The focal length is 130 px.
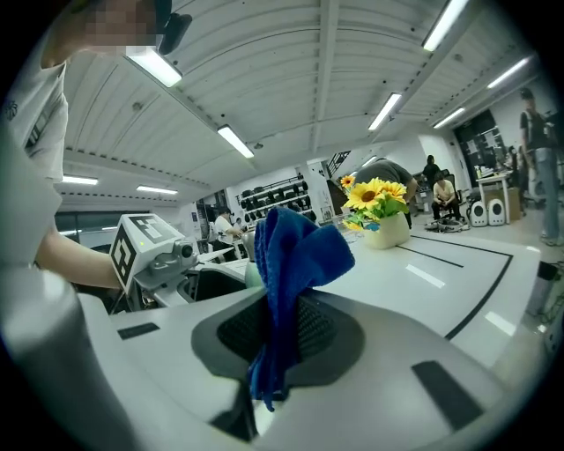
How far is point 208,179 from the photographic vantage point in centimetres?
386.2

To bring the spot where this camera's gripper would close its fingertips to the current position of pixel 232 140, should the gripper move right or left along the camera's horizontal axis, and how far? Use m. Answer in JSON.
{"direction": "left", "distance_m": 0.898}

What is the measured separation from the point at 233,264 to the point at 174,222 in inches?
203.04

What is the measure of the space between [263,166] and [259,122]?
183.9 centimetres

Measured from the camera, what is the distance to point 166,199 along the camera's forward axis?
3763mm

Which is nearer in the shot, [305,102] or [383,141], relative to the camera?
[305,102]

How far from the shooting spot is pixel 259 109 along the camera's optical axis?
188.5cm

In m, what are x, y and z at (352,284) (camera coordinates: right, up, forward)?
(0.119, -0.106, 0.203)

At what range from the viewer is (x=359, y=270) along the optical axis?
0.770ft

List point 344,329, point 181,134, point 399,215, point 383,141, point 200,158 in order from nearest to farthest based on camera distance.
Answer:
1. point 344,329
2. point 399,215
3. point 181,134
4. point 200,158
5. point 383,141

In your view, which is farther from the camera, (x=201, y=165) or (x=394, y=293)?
(x=201, y=165)

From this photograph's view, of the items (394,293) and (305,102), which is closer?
(394,293)

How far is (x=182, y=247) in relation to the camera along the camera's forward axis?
149 millimetres

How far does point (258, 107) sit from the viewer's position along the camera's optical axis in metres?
1.823

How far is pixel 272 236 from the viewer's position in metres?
0.096

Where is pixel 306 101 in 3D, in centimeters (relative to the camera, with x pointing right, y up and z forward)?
(41.5, 220.1, 189.8)

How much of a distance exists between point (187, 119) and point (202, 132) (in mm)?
429

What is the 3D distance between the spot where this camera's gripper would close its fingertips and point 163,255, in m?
0.144

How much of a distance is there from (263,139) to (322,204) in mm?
3342

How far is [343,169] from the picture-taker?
459.6 centimetres

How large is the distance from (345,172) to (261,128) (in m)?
3.580

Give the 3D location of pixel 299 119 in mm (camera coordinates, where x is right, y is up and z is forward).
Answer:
(334, 2191, 2385)

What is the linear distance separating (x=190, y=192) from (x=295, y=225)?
16.857 ft

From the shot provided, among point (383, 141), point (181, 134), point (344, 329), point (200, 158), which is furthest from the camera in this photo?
point (383, 141)

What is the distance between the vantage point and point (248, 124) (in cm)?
219.0

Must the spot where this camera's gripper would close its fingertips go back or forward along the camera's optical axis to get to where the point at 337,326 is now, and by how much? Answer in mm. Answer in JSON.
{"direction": "back", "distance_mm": 51}

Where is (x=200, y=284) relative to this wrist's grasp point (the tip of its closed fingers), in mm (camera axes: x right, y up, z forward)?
(-114, -36, 58)
